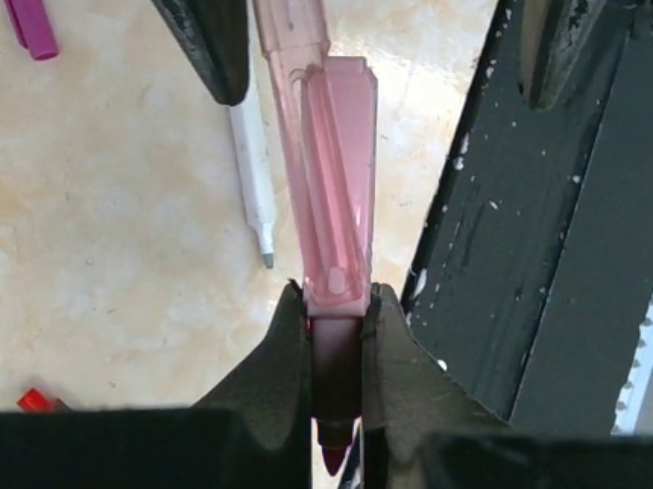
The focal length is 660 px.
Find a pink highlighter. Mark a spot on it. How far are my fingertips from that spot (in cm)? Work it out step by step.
Where the fingertips would meet: pixel (344, 299), depth ≈ 14.9 cm
Pink highlighter: pixel (322, 85), depth ≈ 11.7 cm
Forward = object depth - fingertip depth = 11.7 - 14.9 = -3.2 cm
Right of the fingertips ≈ -0.4 cm
Down from the fingertips ≈ -4.2 cm
Total distance = sqrt(forward^2 + right^2 + down^2) = sqrt((-3.2)^2 + (-0.4)^2 + (-4.2)^2) = 5.3 cm
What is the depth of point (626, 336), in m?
0.32
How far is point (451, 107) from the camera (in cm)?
30.6
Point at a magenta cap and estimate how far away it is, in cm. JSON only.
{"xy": [23, 0], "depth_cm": 26.0}
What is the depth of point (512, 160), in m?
0.31
